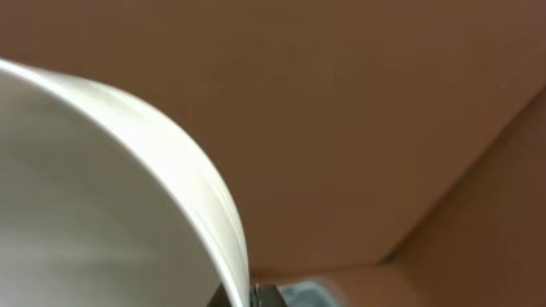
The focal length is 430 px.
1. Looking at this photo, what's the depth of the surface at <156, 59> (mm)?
It's about 292 millimetres away.
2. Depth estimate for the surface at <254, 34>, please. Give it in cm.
The camera is 31.4 centimetres from the surface at <254, 34>.
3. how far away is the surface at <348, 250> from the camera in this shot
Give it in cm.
63.2 centimetres or so.
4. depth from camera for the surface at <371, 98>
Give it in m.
Roughly 0.427 metres from the viewpoint.
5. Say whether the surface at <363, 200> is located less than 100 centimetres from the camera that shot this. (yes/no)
Yes
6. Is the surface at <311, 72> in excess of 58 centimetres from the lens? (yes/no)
No
